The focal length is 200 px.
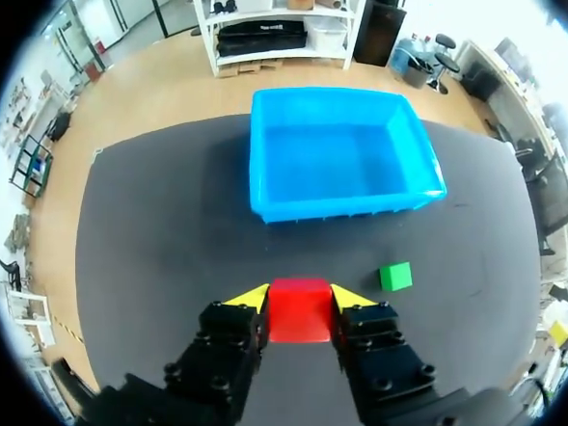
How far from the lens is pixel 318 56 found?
49.62 inches

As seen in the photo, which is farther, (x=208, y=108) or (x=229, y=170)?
(x=208, y=108)

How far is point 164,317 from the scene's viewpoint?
217mm

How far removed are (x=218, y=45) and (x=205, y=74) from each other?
320mm

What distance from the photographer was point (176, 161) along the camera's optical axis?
29.1 cm

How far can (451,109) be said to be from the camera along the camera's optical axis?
1.26 meters

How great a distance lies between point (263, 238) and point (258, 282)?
0.06 metres

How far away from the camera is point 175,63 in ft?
4.85

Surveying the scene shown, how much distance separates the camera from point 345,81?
1298 mm

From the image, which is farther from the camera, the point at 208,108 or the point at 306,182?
the point at 208,108

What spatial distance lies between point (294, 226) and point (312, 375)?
0.20 m

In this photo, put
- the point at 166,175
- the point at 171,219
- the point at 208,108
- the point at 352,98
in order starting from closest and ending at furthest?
the point at 352,98, the point at 171,219, the point at 166,175, the point at 208,108

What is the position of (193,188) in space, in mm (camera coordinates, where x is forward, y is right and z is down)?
(275, -133, -35)

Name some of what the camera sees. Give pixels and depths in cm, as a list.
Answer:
- red cube [300, 308]: 9.6 cm
- blue plastic box [272, 207]: 18.6 cm
- green cube [396, 277]: 20.1 cm

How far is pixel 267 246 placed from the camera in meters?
0.25

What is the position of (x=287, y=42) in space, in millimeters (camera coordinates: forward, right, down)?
(1168, -1, -1322)

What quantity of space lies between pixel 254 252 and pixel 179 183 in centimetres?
15.7

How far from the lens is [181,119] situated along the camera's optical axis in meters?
1.23
